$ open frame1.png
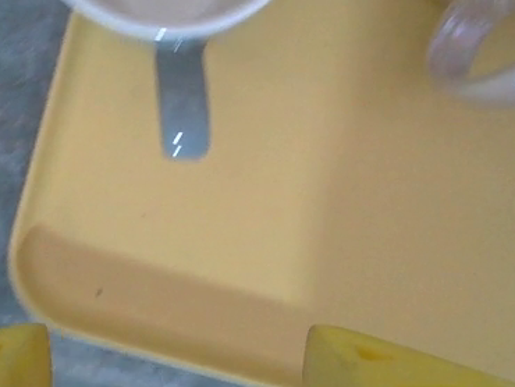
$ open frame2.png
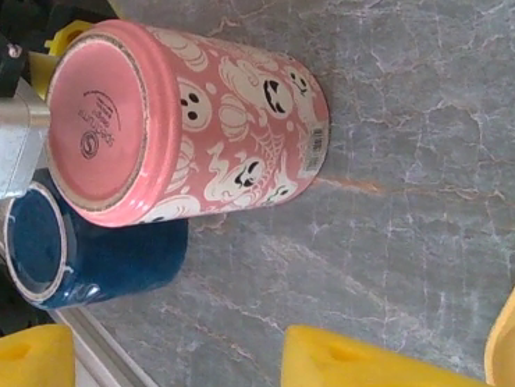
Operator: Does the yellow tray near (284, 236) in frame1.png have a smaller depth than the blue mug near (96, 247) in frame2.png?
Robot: yes
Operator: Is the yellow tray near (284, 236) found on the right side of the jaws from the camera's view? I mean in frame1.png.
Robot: yes
